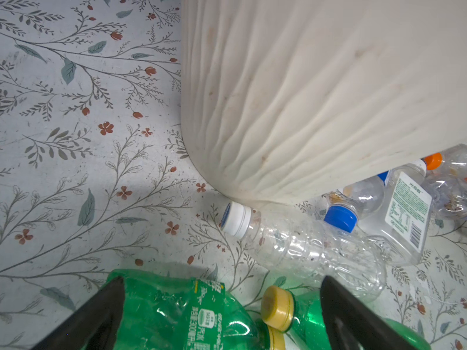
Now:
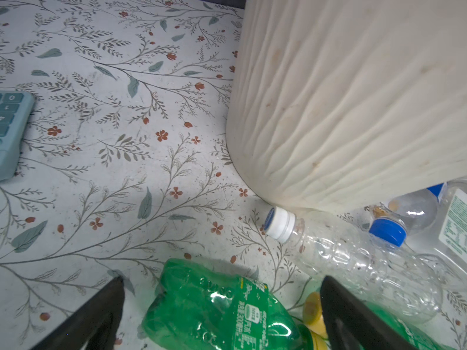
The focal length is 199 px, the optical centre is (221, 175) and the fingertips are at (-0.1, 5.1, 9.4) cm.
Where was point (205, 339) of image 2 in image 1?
out of view
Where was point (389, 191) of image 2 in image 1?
[338, 181]
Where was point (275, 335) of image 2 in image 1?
[233, 335]
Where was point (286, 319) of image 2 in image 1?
[243, 316]
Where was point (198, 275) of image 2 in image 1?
[145, 285]
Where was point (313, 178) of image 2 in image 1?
[264, 172]
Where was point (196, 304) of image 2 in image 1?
[143, 319]
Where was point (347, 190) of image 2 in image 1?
[298, 182]
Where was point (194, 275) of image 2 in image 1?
[140, 287]
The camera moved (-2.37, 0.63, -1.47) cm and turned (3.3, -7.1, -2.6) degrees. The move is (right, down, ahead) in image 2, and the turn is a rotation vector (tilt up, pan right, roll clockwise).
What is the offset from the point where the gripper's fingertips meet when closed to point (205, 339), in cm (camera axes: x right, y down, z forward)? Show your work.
Match in image 1: out of view, so can't triangulate
Estimated depth: about 14.9 cm
Right of the camera: about -1.2 cm
Down from the camera: about 11.5 cm
Offset = (right, down, depth) - fingertips = (-1.2, 11.5, 14.9) - (-0.1, 5.1, 9.4) = (-1.1, 6.4, 5.5) cm
If I closed now, would that point be between the fingertips? no
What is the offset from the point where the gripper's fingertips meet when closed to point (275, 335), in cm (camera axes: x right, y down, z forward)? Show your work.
Match in image 1: (233, 335)
Lens distortion: small
Corrected for the turn = (233, 335) rotated by (-3.3, 7.1, 2.6) degrees = (251, 358)
Shift in x = 251 - 275 = -24 px
Pixels from centre = 251 - 221 = 30 px
Depth = (focal length * move right - pixels from centre * move ahead) / shift = (199 * (-2.37) - 30 * (-1.47)) / (-24) = (-471.63 - (-44.1)) / (-24) = -427.53 / (-24) = 17.8 cm
Right of the camera: about 4.8 cm
Down from the camera: about 13.4 cm
Offset = (right, down, depth) - fingertips = (4.8, 13.4, 17.8) - (-0.1, 5.1, 9.4) = (4.9, 8.3, 8.4) cm
If I closed now, would that point be between the fingertips? no
